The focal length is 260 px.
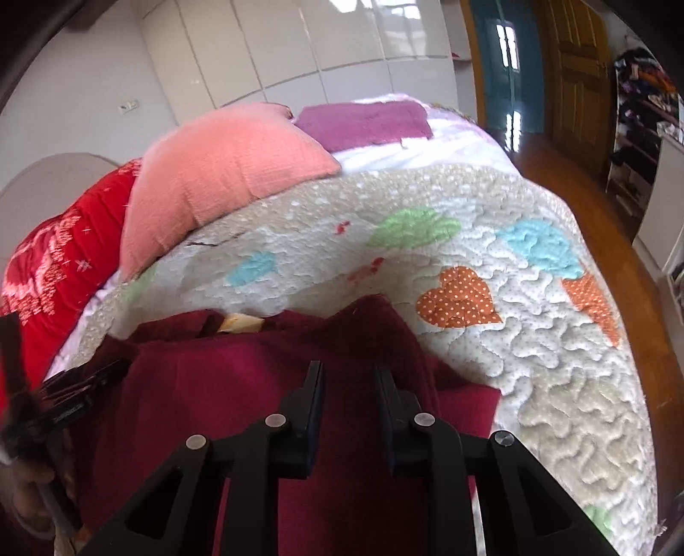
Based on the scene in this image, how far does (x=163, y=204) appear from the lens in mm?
310

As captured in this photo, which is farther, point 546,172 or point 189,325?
point 546,172

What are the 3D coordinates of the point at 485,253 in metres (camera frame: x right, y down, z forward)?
(0.119, -0.042, 0.197)

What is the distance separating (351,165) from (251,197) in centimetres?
16.9

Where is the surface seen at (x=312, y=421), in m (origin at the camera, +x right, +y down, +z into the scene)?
(-0.010, 0.037, 0.078)

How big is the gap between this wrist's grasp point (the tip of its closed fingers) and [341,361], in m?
0.009

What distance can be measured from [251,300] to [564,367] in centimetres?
26.5

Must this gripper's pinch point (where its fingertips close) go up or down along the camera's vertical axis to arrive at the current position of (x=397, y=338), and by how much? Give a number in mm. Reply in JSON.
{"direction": "up", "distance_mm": 20}

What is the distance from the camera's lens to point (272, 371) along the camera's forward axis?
145mm

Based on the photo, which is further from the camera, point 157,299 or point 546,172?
point 546,172

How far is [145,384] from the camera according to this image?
15.5 cm

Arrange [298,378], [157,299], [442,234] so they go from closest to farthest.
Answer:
[298,378] → [442,234] → [157,299]

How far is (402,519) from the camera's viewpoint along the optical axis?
3.33 inches

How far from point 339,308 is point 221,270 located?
16.7 cm

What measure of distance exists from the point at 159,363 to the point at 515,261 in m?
0.302

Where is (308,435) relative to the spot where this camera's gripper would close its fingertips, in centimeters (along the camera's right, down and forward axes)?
(-1.2, 0.3, -5.7)

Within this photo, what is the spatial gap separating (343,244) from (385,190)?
11.5 centimetres

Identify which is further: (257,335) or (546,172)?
(546,172)

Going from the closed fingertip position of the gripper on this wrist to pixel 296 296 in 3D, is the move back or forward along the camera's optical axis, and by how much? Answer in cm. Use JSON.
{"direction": "forward", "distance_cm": 9.9}

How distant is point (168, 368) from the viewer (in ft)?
0.534

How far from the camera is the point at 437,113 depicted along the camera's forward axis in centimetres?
54.9

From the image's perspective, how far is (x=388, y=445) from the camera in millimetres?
73

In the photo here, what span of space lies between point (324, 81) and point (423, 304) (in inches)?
70.16

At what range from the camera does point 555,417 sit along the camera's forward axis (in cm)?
10.9

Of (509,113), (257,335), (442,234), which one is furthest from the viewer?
(509,113)

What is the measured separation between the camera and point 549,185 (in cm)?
119.2

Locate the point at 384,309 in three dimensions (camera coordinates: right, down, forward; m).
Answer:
(0.021, 0.003, 0.136)
